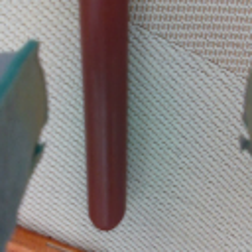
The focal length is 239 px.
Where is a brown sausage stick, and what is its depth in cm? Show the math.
Pixel: (105, 113)
Edge pixels: (85, 115), (125, 115)
Apparent size = 125 - 85 = 40 px
True size ≈ 1.8 cm
Distance = focal length × true size / apparent size = 239 × 1.8 / 40 = 10.8 cm
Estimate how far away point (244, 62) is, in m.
0.107
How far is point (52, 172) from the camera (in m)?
0.145
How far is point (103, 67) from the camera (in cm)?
10.1
